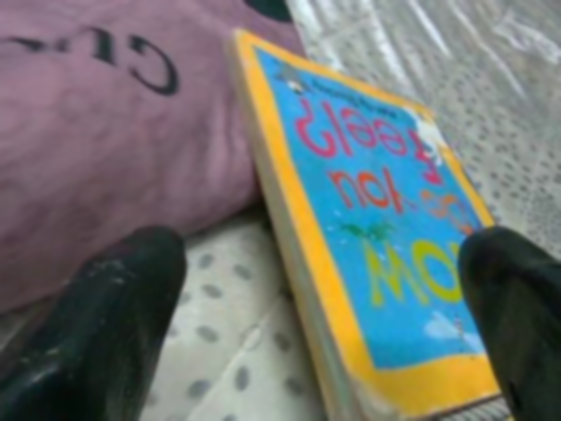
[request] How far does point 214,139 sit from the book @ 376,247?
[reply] Approx. 3.1 in
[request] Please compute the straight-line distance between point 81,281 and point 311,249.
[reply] Approx. 3.8 in
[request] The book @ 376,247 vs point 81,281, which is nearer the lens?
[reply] Point 81,281
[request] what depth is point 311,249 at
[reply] Approx. 6.1 in
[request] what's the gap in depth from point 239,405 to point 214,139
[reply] Approx. 0.9 in
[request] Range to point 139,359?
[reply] Approx. 3.0 in
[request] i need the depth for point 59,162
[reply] Approx. 4.7 in
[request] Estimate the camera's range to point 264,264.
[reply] Approx. 7.2 in
